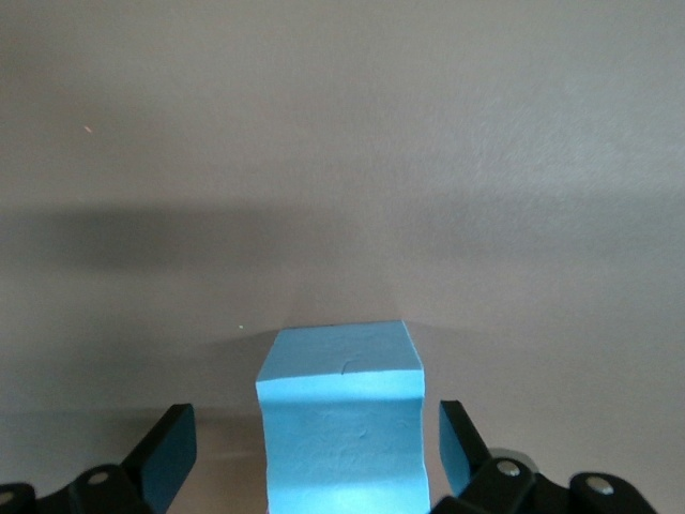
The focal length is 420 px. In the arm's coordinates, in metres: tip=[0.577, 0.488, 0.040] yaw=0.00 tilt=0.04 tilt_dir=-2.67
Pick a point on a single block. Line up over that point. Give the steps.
Single block: at (339, 375)
Spot straight below the gripper: (317, 409)
Gap right in the image: about 0.010 m
Gap up in the image: about 0.023 m
Image right, in the arm's axes = (cos(yaw), sin(yaw)) = (cos(0.00), sin(0.00)) = (1.000, 0.000)
Image up, in the arm's axes = (-sin(yaw), cos(yaw)) = (0.000, 1.000)
Move = gap right * image right + gap up * image up = 0.010 * (1.000, 0.000) + 0.023 * (0.000, 1.000) = (0.010, 0.023) m
New position = tip + move = (0.577, 0.488) + (0.010, 0.023) = (0.587, 0.511) m
Length of the move = sqrt(0.010^2 + 0.023^2) = 0.025 m
Lined up to begin with (within 0.02 m)? 0.025 >= 0.02, so no
